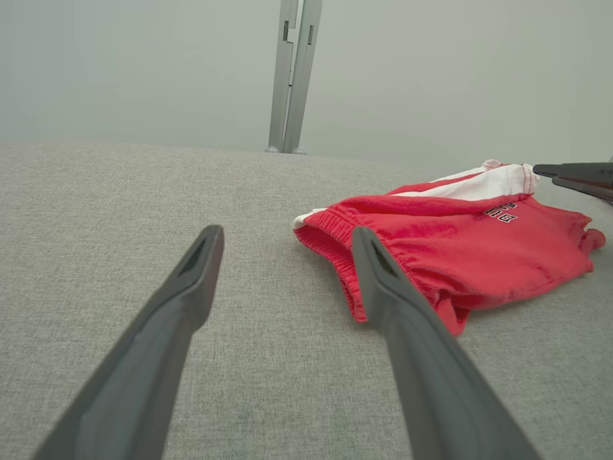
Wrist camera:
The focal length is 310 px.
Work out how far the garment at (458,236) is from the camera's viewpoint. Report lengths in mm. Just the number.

263

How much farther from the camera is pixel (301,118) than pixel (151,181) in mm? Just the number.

403

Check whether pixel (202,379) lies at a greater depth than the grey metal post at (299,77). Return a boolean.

False

